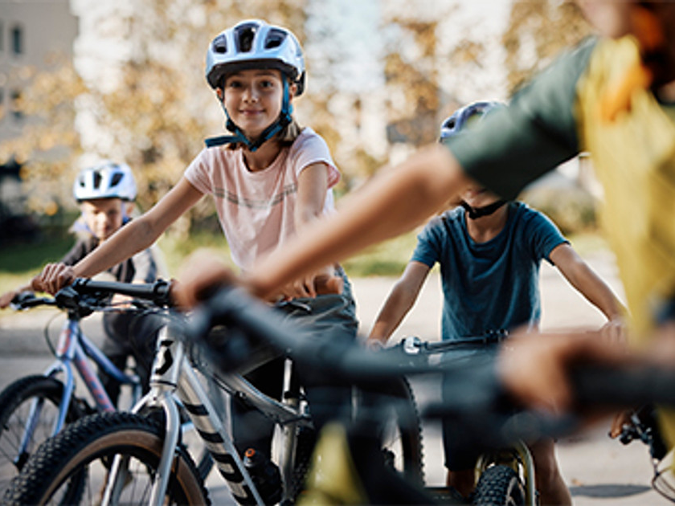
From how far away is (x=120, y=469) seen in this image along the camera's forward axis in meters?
2.64

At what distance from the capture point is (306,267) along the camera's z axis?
58.1 inches

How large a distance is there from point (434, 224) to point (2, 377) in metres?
6.01

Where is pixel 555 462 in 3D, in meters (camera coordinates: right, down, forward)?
(0.85, 0.82, 3.26)

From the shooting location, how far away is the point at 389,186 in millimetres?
1437

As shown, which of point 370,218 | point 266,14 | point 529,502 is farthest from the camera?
point 266,14

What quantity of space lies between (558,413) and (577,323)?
8.89 m

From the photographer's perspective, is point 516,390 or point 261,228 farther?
point 261,228

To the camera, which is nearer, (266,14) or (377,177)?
(377,177)

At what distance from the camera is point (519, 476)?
2.82 meters

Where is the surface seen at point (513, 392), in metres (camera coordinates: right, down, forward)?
(0.23, 0.18, 1.08)

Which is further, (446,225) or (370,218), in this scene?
(446,225)

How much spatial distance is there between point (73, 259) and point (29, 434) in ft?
3.45

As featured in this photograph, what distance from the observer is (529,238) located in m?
3.22

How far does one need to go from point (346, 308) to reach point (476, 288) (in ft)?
1.88

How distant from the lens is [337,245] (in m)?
1.45

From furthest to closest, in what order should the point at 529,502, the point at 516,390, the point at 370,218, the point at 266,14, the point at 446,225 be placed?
1. the point at 266,14
2. the point at 446,225
3. the point at 529,502
4. the point at 370,218
5. the point at 516,390

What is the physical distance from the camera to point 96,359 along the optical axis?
4.64 meters

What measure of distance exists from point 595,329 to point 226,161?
6.94 ft

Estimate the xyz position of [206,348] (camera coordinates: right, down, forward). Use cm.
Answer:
(-23, 17, 147)

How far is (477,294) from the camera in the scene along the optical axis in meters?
3.30

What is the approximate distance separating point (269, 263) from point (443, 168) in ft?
1.20

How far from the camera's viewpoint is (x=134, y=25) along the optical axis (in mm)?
16873
